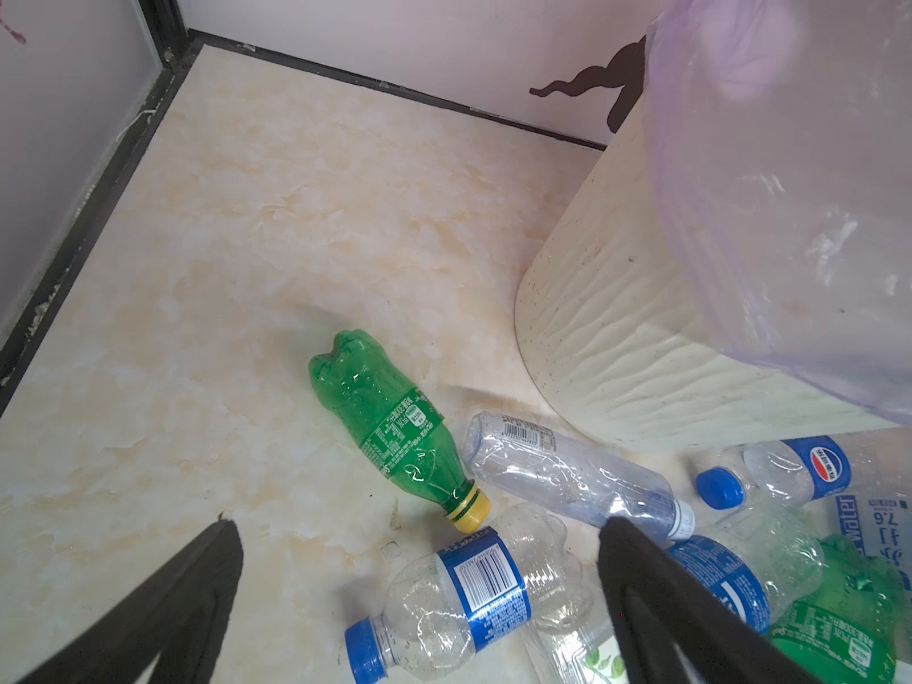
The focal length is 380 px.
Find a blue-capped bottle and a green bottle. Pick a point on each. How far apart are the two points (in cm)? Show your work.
Blue-capped bottle: at (503, 580), depth ≈ 24.1 cm
Green bottle: at (833, 632), depth ≈ 27.5 cm
Gap across the image ≈ 25.2 cm
Depth gap = 27.5 - 24.1 = 3.4 cm
Total distance = √(gap across the image² + depth gap²) = √(25.2² + 3.4²) = 25.4 cm
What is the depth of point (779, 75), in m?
0.13
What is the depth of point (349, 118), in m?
0.46
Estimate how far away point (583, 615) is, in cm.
24.3
